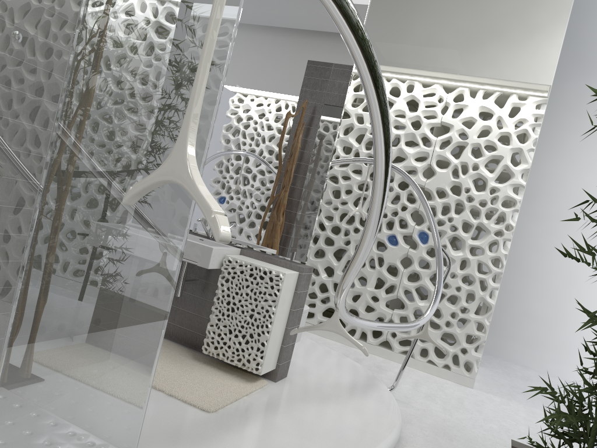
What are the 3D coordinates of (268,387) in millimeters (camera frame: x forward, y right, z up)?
(3571, -207, -1126)

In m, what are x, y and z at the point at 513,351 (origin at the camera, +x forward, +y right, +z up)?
(7.35, 3.05, -1.81)

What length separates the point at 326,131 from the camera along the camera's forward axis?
3.80 m

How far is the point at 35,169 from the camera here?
61.1 inches

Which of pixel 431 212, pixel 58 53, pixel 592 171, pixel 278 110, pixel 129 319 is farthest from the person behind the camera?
pixel 592 171

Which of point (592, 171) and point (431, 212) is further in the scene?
point (592, 171)

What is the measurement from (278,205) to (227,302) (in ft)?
2.67

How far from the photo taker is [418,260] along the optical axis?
5735 mm

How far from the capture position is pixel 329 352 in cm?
486

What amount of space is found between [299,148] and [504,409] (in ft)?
10.6

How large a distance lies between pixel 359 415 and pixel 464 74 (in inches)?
140

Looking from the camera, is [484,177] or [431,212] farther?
[484,177]

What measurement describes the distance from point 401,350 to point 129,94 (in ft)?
15.3

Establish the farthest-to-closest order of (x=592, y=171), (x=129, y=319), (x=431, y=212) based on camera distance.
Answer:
(x=592, y=171) > (x=431, y=212) > (x=129, y=319)

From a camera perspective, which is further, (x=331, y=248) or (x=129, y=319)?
(x=331, y=248)

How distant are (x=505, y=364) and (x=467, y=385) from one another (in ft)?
6.33

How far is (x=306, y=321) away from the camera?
20.2 ft

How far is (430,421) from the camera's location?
13.5ft

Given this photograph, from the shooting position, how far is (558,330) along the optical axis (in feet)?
23.5

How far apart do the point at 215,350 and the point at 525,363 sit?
17.7 ft

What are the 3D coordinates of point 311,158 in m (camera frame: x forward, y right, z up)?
(3.83, 0.10, 0.48)

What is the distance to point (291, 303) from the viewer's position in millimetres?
3670

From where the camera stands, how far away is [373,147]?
64.0 inches
